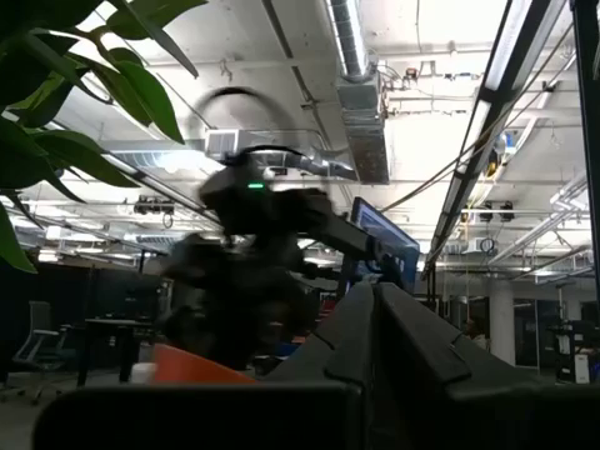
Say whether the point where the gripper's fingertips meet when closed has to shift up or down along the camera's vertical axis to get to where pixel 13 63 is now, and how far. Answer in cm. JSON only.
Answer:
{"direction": "up", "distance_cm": 6.8}

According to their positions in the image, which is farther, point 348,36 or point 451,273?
point 451,273

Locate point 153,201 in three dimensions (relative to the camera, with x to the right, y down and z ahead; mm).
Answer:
(-1898, -301, 5478)

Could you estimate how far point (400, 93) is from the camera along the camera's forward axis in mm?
3196

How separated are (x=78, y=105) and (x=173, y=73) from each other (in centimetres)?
111.8

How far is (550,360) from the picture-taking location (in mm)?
4805

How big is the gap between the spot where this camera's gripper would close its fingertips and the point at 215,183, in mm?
321

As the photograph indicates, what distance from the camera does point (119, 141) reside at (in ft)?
13.59

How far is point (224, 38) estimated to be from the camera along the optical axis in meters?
2.95

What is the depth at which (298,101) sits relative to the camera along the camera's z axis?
3.50m

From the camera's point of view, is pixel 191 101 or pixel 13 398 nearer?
pixel 191 101

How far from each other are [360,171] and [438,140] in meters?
0.78

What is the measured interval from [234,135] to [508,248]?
3722 mm

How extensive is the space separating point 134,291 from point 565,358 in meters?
5.35

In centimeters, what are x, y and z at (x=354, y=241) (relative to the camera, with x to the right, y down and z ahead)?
(7.7, 2.4, 56.2)

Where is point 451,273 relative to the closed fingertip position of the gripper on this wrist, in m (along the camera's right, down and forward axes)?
(1.982, 0.613, 5.054)

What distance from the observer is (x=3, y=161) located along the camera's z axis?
0.12 m

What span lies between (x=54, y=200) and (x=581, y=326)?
7.04 meters

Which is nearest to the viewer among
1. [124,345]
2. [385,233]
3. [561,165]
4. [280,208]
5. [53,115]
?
[53,115]

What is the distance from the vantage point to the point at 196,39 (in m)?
3.01

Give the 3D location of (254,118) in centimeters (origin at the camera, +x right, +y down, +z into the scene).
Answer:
(-41.3, -99.1, 382.2)

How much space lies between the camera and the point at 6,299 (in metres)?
5.15

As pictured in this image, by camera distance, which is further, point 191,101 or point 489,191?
point 489,191

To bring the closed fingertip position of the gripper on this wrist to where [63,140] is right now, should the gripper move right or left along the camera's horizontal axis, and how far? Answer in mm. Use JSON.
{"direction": "left", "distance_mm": 108}

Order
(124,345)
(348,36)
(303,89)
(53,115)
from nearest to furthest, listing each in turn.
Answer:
(53,115) → (348,36) → (303,89) → (124,345)

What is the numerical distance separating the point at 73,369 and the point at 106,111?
10.014 feet

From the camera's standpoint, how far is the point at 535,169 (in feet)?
13.14
